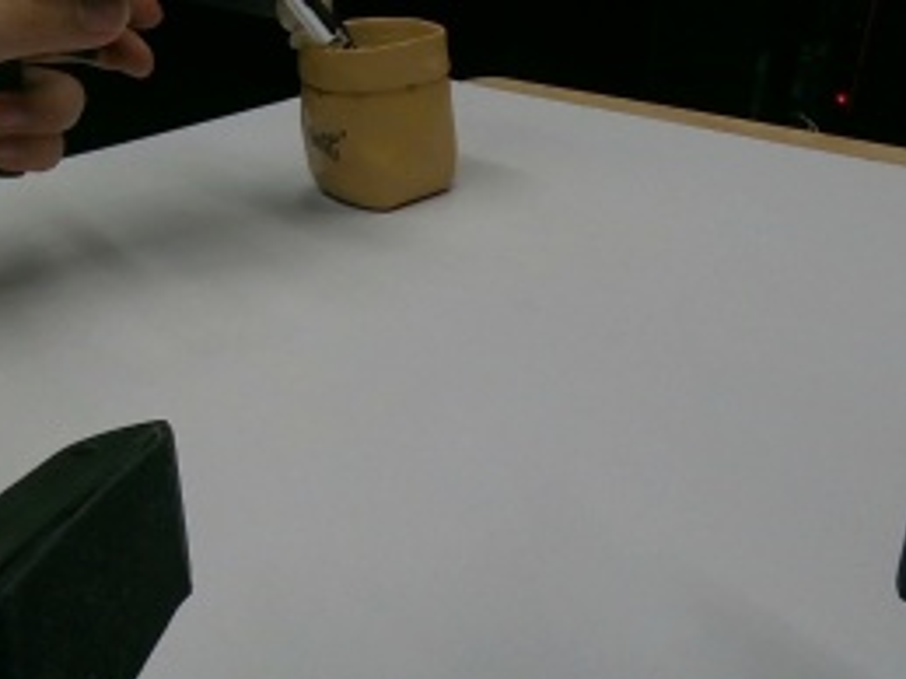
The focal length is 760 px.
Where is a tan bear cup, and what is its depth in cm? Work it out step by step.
Location: (376, 85)
Edges: (301, 120), (448, 107)
Span in the image = sqrt((448 - 301)^2 + (120 - 107)^2) = 148 px
Physical span: about 7.3 cm
Distance from the camera = focal length * physical span / span in the image = 760 * 7.3 / 148 = 37.5 cm
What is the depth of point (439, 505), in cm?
20.3
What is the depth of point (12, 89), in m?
0.299
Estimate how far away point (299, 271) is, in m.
0.330
